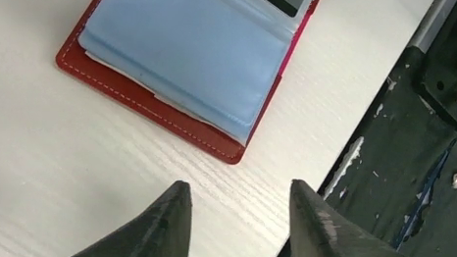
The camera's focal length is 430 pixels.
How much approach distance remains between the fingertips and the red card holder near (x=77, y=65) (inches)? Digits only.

2.9

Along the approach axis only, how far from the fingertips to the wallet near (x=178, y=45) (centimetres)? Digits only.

9.0

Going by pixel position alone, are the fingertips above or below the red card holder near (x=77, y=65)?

below

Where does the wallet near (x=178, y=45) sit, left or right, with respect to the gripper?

left

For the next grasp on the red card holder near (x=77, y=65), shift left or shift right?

left

